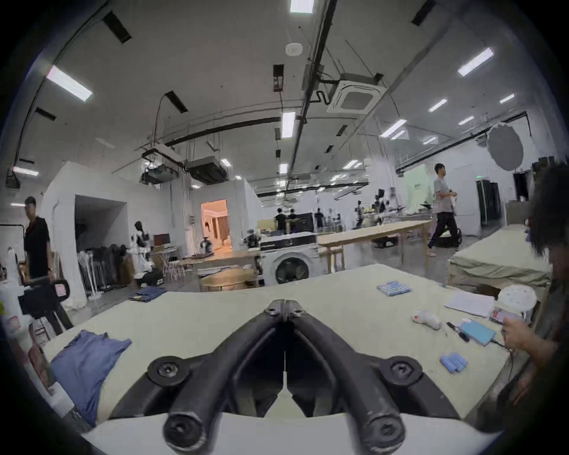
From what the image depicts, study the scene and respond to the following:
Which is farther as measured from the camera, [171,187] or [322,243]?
[171,187]

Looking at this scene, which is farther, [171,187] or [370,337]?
[171,187]

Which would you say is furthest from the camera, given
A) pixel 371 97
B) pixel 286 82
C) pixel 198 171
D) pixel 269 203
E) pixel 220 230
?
pixel 269 203

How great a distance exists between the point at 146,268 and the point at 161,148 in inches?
115.20

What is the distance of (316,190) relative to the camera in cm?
860.8

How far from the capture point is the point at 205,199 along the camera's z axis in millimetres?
6259

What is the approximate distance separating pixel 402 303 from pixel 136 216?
5.994 metres

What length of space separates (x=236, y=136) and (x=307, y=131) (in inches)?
128.20

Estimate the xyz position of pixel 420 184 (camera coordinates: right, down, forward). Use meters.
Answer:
(3.940, -1.251, 3.724)

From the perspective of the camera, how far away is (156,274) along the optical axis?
295.6 centimetres

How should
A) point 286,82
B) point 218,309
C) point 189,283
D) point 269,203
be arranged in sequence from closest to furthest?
point 218,309, point 189,283, point 286,82, point 269,203

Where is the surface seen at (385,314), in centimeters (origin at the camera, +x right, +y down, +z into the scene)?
(39.2, 33.6, 52.3)

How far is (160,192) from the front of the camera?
509.2 centimetres

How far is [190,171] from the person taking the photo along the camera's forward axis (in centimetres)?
494.2

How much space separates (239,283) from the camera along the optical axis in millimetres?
1791

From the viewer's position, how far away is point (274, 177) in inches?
360.12

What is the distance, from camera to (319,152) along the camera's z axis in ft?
29.745

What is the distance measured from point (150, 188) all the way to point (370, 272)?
21.496 feet

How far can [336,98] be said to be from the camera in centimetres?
254.4

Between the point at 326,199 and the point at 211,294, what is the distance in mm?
8233

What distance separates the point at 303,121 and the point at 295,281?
4.143 meters

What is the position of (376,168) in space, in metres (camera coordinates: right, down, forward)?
(3.645, -2.370, 5.807)

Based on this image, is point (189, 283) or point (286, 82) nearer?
point (189, 283)
